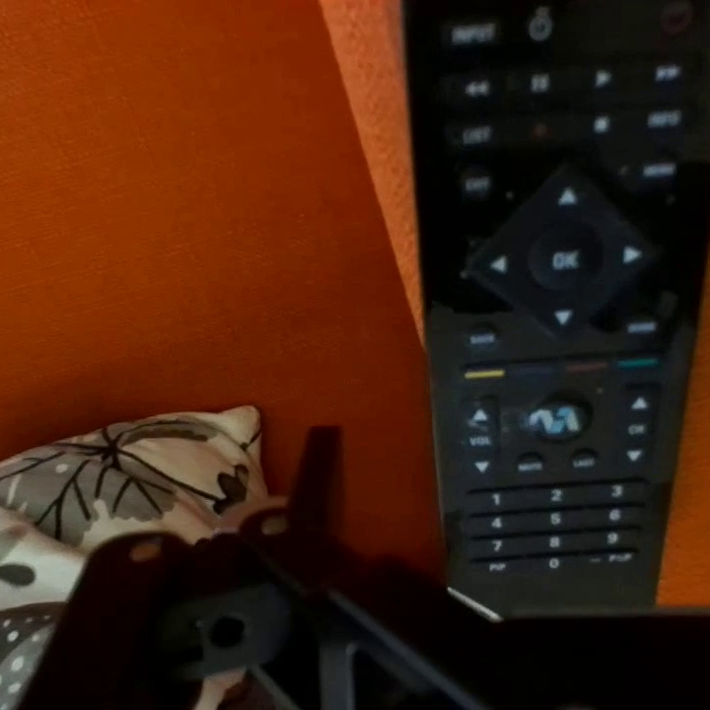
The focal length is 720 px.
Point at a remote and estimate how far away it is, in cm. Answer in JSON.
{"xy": [573, 92], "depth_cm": 12.5}
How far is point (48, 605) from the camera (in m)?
0.319
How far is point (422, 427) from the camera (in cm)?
46.1
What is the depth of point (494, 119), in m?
0.128
